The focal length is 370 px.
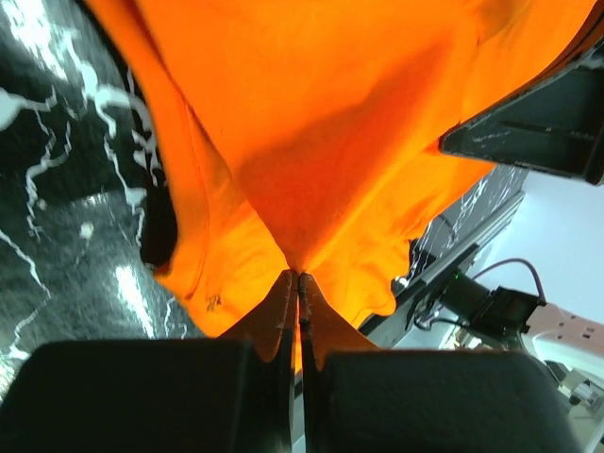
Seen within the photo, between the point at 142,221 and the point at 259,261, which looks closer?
the point at 142,221

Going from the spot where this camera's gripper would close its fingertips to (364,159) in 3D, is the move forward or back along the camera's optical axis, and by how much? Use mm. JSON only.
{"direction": "forward", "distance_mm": 39}

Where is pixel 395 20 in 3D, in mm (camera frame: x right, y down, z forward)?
(46, -105, 182)

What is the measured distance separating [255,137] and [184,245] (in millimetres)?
55

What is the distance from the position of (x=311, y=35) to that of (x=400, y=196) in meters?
0.181

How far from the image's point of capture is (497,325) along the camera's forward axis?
51.5 cm

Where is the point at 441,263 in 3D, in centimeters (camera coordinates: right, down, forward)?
(20.4, 5.0, 54.3)

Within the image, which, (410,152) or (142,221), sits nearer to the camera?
(142,221)

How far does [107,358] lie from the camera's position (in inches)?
1.31

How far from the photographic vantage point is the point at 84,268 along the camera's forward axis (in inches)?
5.55

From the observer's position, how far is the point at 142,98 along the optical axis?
12.4cm

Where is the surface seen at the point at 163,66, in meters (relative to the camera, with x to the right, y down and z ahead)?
(-0.044, -0.051, 0.114)

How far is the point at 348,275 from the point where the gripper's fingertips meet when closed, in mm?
161

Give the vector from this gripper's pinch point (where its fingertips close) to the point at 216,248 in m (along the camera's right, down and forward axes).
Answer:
(-0.038, -0.011, 0.021)

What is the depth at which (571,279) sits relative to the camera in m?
0.764

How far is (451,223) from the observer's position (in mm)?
471

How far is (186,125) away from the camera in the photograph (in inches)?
5.13

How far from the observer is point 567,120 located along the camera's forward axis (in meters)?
0.206

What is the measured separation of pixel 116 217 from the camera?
5.49 inches

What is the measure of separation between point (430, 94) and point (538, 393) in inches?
7.73

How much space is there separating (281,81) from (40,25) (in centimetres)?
8.4

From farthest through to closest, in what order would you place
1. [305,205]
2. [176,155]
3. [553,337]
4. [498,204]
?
[498,204]
[553,337]
[305,205]
[176,155]

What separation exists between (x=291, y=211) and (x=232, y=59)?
7.5cm

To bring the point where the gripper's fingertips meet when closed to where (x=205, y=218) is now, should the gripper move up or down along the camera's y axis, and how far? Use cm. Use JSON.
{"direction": "up", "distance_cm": 2.4}

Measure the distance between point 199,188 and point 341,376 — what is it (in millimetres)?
125

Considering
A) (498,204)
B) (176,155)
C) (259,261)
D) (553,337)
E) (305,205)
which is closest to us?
(176,155)
